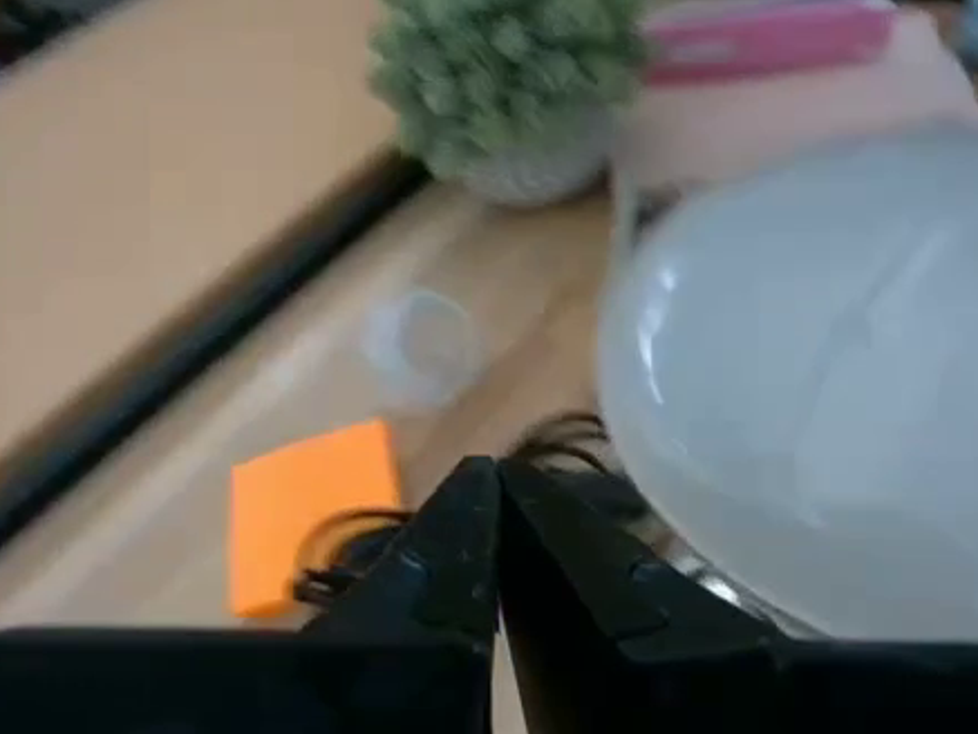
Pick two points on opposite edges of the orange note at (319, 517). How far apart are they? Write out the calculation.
Real span ≈ 7.7 cm
Opposite edges: (229, 545), (398, 494)
Apparent span = √((398 - 229)² + (545 - 494)²) = 177 px
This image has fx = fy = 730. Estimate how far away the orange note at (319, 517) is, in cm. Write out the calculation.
Depth = focal length · real span / apparent span = 730 · 7.7 / 177 = 31.8 cm
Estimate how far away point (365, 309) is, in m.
0.405
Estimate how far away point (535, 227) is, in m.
0.411
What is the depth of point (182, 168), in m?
0.612
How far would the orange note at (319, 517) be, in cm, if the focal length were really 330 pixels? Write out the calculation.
Depth = focal length · real span / apparent span = 330 · 7.7 / 177 = 14.4 cm
